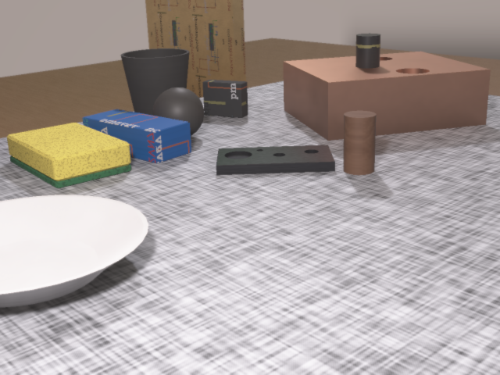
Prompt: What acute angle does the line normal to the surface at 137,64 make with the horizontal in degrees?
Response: 8

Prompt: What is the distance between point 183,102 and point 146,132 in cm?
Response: 7.1

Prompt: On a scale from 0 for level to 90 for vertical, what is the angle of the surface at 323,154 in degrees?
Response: 0

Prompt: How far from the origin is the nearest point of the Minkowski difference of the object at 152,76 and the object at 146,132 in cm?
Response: 4.2

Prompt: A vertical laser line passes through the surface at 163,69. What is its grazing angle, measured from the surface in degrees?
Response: 8

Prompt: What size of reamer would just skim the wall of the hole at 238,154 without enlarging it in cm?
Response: 2.5

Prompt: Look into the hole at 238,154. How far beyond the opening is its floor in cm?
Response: 0.3

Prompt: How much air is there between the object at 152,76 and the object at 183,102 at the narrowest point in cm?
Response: 2.4

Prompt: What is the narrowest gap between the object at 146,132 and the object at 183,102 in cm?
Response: 0.7

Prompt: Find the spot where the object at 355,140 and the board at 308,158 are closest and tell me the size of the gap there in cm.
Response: 0.7

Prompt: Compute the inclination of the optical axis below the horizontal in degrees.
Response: 19

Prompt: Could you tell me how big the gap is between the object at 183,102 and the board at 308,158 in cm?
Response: 6.3

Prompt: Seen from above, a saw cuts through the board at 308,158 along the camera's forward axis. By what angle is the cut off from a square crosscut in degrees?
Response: 0

